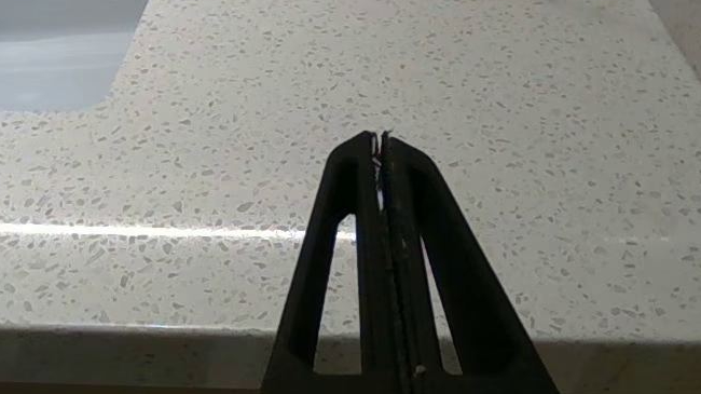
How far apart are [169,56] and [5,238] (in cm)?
13.2

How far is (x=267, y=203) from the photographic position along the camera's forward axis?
27.1 cm

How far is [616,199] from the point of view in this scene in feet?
0.904

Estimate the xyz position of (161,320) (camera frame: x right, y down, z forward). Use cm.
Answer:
(-6.3, 4.1, 23.0)

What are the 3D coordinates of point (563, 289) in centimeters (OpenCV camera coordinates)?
(7.4, 3.2, 24.4)

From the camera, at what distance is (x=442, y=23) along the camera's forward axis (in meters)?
0.371

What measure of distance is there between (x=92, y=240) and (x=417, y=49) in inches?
7.31

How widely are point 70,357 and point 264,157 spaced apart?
0.357 ft

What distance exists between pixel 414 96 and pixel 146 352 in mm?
165

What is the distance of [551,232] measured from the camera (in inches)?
10.34

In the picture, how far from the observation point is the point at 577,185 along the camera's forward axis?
0.922ft

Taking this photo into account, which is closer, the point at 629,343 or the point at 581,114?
the point at 629,343

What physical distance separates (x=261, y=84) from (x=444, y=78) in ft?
0.288

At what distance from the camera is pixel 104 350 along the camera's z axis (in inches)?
9.21

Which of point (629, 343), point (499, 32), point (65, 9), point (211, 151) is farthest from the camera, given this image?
point (65, 9)

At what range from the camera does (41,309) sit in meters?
0.232

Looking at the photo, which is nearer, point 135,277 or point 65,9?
point 135,277

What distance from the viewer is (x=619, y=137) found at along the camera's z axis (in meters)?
0.302

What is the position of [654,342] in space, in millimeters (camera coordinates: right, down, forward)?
(100, 48, 232)

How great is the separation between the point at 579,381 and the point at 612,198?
0.247 ft

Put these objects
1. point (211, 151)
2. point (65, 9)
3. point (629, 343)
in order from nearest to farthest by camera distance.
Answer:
1. point (629, 343)
2. point (211, 151)
3. point (65, 9)

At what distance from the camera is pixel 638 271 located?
0.251 metres

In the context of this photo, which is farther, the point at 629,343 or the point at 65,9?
the point at 65,9
